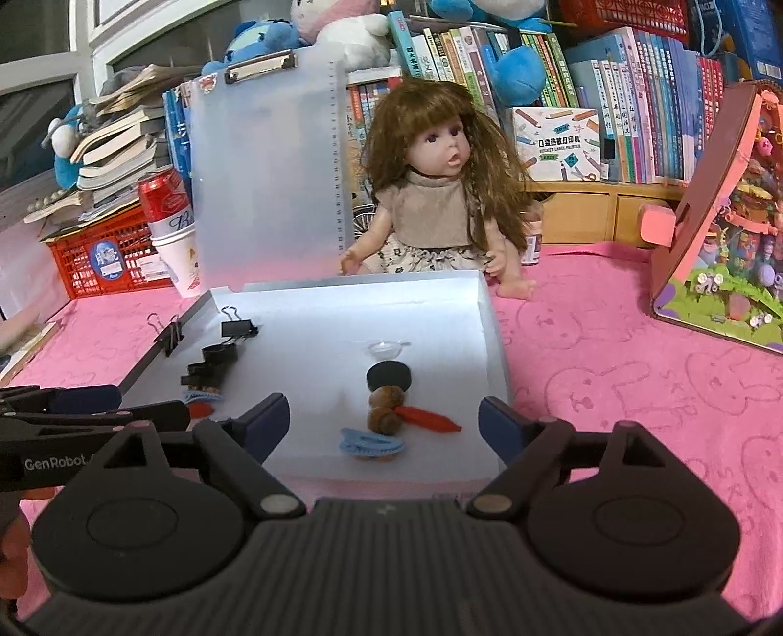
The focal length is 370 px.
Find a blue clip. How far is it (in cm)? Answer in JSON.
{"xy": [365, 444], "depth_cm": 20.5}
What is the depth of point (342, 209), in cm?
39.9
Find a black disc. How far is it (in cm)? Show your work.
Position in the image: (387, 374)
Edge pixels: (366, 376), (411, 376)
Span in the image = 411 − 366 = 45 px
Physical span ≈ 3.3 cm
Depth = focal length × physical span / span in the image = 370 × 3.3 / 45 = 27.1 cm
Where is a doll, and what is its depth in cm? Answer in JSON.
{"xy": [447, 177], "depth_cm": 34.7}
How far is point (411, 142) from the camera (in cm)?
32.0
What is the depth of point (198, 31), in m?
0.525
